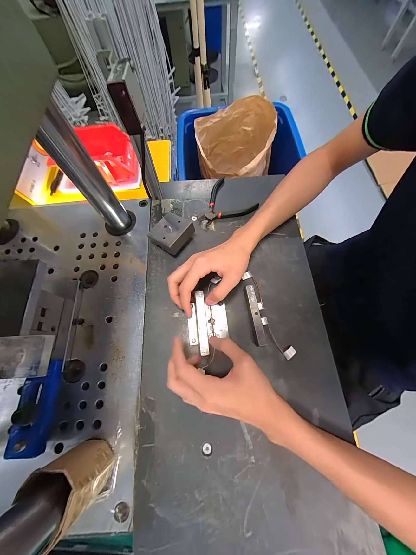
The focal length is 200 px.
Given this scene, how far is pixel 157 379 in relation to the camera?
0.990 feet

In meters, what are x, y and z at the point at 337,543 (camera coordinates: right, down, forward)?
(0.156, 0.322, 0.238)

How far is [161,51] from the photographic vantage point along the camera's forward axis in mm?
927

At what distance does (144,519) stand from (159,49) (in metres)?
1.50

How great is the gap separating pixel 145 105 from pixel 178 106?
1.11 meters

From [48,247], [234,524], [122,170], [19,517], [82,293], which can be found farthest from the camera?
[122,170]

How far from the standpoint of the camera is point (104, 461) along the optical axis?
0.24 m

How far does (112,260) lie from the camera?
0.38 m

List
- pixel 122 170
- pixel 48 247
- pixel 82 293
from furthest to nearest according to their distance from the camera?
pixel 122 170, pixel 48 247, pixel 82 293

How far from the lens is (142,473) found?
0.861ft

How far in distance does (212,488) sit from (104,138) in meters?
0.74

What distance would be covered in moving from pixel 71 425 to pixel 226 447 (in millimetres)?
223

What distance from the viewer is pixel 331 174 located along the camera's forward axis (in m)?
0.37

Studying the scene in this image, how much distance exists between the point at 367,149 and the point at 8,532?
2.008 feet

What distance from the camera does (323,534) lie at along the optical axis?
0.791ft

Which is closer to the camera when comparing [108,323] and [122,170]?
[108,323]

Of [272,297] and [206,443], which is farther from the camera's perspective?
[272,297]

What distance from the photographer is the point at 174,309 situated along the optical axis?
339 mm

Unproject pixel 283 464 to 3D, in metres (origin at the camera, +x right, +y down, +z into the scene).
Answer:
(0.101, 0.249, 0.263)

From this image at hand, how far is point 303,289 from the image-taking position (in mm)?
347

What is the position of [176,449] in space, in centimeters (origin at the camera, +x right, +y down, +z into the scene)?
(-4.3, 23.7, 27.1)

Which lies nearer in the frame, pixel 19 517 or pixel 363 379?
pixel 19 517

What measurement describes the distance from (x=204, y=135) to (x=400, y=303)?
2.899 ft
